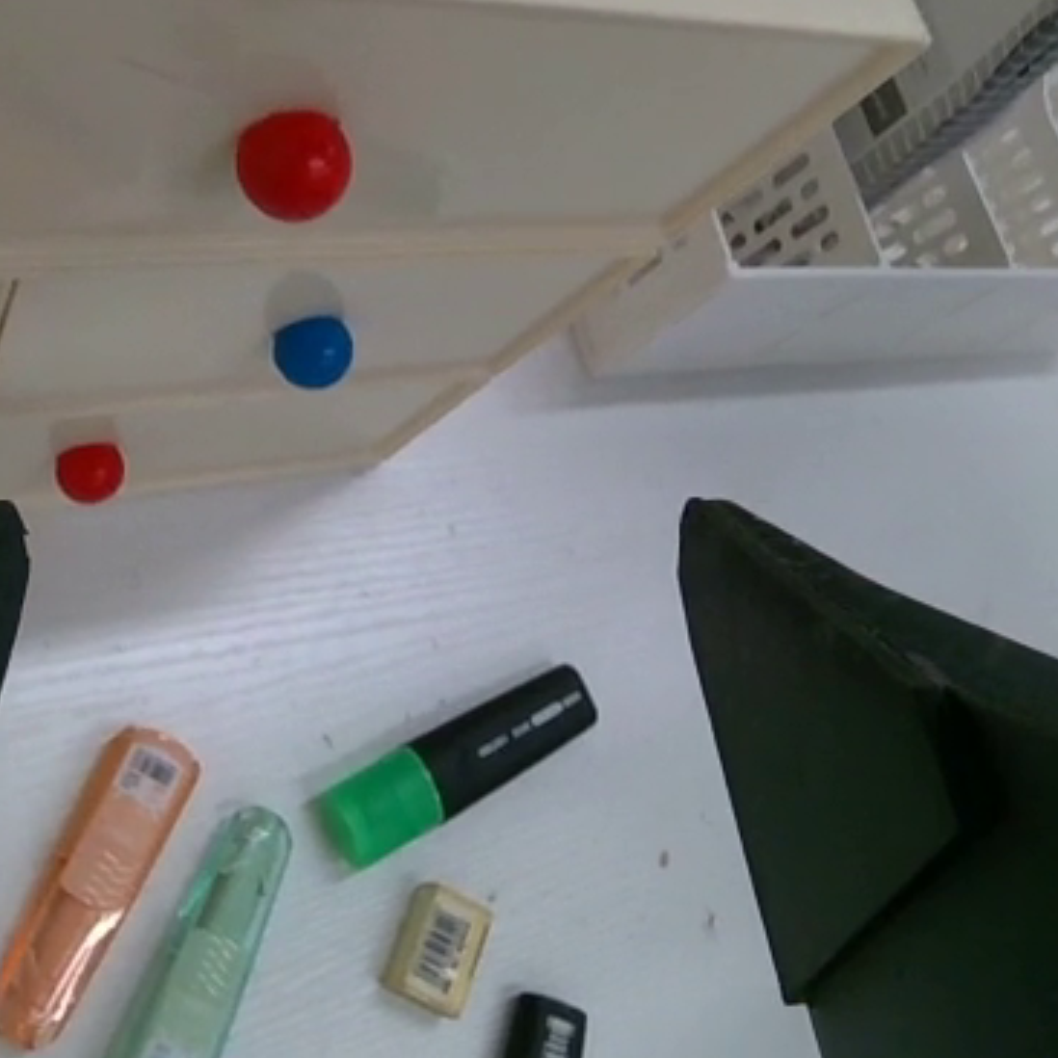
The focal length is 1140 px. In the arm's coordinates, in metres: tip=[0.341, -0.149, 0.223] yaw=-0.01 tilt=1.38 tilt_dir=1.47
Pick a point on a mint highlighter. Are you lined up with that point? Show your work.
Mint highlighter: pixel (200, 943)
Going straight down, the gripper lands at: (58, 766)
Error right in the picture ~ 0.042 m
Error up in the picture ~ -0.046 m
Picture right, in the arm's axes = (cos(yaw), sin(yaw)) = (cos(-0.01), sin(-0.01)) = (1.000, -0.010)
Picture up, in the arm's axes = (-sin(yaw), cos(yaw)) = (0.010, 1.000)
Move = error right * picture right + error up * picture up = 0.042 * (1.000, -0.010) + (-0.046) * (0.010, 1.000) = (0.042, -0.046) m
Target = tip + move = (0.341, -0.149) + (0.042, -0.046) = (0.383, -0.195) m
Distance to move = sqrt(0.042**2 + (-0.046)**2) = 0.062 m
Lined up (within 0.02 m)? 0.062 >= 0.02, so no
